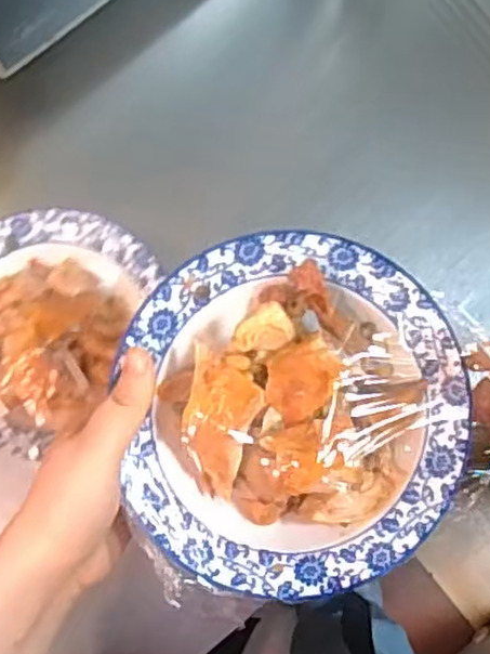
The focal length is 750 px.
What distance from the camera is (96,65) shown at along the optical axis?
68.1cm

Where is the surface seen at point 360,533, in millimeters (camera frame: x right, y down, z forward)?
(58, 102, 361)

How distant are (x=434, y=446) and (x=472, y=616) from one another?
97.9cm

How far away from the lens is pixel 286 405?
34.9cm

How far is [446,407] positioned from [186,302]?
0.138 meters

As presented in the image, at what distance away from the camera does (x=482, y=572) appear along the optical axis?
1.230m

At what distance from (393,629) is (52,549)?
0.685 m

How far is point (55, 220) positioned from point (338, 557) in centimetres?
31.8

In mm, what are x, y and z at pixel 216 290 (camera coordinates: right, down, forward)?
(-13, -17, 373)

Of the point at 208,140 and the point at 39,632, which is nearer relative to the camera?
the point at 39,632

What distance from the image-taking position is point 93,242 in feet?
1.789

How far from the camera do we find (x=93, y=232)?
54.4 centimetres

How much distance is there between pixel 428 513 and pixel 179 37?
1.656ft

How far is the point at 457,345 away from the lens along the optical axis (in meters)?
0.365

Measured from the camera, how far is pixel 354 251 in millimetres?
373

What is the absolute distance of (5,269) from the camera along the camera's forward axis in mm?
545

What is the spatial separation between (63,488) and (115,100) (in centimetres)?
46.3

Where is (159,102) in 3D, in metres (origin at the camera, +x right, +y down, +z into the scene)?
(-0.077, -0.203, 0.722)

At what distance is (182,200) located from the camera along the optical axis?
2.548 ft

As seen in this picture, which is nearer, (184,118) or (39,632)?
(39,632)
